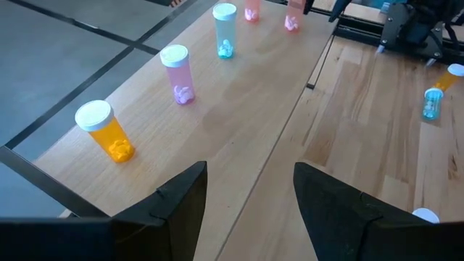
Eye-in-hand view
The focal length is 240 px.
Prompt: If you covered the right half of this photo with your hand, would most of the orange bottle at (96, 119) still be visible?
Response: yes

Prompt: To reach the orange bottle at (96, 119) starting at the pink bottle at (175, 53), which would be the wrong way to move in the image, left or right?
Response: right

Prompt: Which of the orange bottle at (96, 119) or the pink bottle at (175, 53) sits with a smaller gap to the image's lower border?
Response: the orange bottle

Prompt: Suppose the image is rotated 180 degrees. Which of the orange bottle at (96, 119) or the pink bottle at (175, 53) would end up nearer the top edge?
Response: the orange bottle

